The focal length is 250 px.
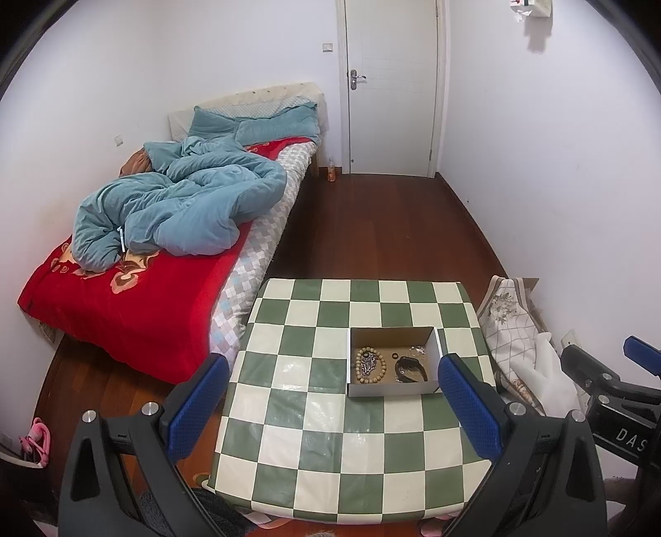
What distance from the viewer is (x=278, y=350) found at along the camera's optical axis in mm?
536

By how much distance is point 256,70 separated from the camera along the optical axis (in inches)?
63.24

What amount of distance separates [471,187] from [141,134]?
2.950m

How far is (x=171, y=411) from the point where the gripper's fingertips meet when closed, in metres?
0.086

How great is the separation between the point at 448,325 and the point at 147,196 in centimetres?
112.8

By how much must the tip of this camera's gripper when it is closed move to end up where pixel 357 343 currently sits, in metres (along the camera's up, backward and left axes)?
(-0.101, -0.395, -0.052)

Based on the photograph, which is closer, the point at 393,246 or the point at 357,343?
the point at 357,343

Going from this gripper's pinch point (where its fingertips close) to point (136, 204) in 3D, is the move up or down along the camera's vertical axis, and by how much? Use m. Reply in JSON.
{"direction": "up", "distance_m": 0.332}

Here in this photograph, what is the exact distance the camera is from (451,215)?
1791mm

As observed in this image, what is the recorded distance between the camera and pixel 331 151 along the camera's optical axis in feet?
7.243

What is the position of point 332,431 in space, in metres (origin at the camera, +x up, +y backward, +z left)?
(-0.278, -0.408, 0.000)

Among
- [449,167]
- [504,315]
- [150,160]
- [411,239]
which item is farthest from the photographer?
[449,167]

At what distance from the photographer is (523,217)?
3.253 feet

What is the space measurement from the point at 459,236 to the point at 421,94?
1357 millimetres

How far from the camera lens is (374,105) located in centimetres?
184.2

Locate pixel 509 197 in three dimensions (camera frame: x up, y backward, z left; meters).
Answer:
(0.462, -1.104, -0.985)

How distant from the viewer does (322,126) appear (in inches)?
78.90

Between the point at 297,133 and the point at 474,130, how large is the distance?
4.415 feet

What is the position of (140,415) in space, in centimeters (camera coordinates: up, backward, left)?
(-4.8, -6.0, 6.8)

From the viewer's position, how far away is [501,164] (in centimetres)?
113.2

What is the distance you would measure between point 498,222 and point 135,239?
1.809 meters

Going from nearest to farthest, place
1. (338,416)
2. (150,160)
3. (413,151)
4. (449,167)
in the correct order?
1. (338,416)
2. (150,160)
3. (449,167)
4. (413,151)

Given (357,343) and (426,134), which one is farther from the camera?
(426,134)

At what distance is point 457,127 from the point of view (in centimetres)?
163.2

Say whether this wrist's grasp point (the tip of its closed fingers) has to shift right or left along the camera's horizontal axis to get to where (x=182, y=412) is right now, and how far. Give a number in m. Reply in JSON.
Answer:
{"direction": "left", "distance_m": 0.053}

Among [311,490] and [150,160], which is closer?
[311,490]

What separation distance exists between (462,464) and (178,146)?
6.219 feet
